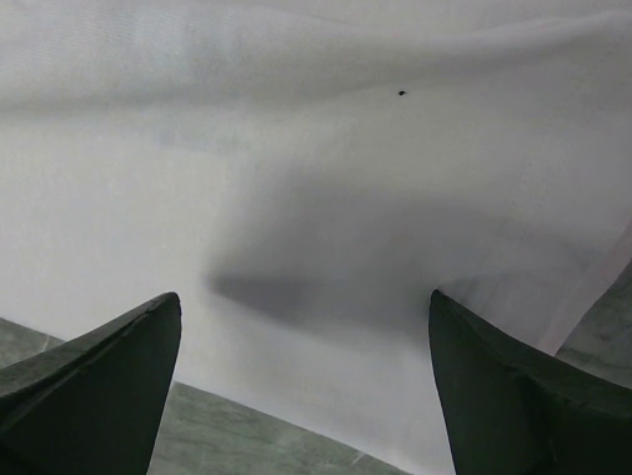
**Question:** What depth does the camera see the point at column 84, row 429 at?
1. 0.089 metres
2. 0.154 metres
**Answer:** 1

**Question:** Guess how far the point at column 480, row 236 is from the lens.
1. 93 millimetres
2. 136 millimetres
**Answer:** 2

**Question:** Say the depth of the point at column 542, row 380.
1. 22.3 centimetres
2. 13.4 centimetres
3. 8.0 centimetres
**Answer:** 3

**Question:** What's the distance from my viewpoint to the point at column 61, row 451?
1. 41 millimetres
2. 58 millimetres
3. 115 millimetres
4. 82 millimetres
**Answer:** 4

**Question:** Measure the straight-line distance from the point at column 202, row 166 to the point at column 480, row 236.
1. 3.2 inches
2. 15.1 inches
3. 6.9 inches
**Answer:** 1

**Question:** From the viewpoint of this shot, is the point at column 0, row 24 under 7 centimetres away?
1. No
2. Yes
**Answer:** 1

